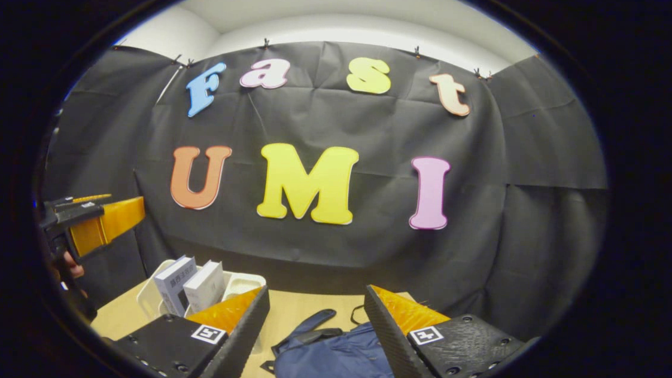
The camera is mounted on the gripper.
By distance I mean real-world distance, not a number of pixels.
[request] The point at (190, 156) is how far from the point at (376, 147)?
[reply] Just about 75.8 cm.
[request] Calculate the distance from the point at (333, 212) to the point at (248, 126).
[reply] approx 50.2 cm
[request] I'd like the distance from the camera to the point at (190, 156).
[reply] Somewhere near 67.3 cm.
[request] Estimate depth: the point at (376, 147).
[reply] About 68.4 cm.
[request] hey which is further back, the point at (432, 86) or the point at (346, 322)
[reply] It's the point at (432, 86).
[request] Measure the straight-line distance from the point at (174, 215) to the point at (346, 322).
[reply] Looks like 84.5 cm.
[request] I want to know how far the point at (248, 126) is from the camera.
[reply] About 69.5 cm from the camera.
[request] Please report the distance between the lens and the point at (174, 215).
[reply] 62.8 cm from the camera.
